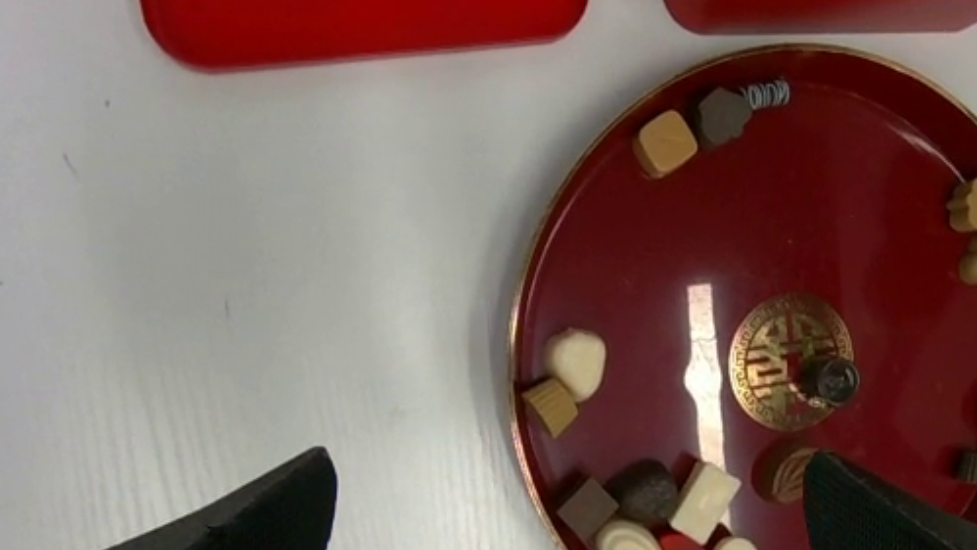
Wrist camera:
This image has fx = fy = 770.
1. Would the gripper fingertips overshoot the gold emblem given a forward move of 0.1m? True or false?
false
2. To avoid the gold emblem, does the gripper go right or left?
left
3. Straight-line distance from the fingertips of the gripper to the plate @ (811, 222): at most 0.6m? True or false?
true
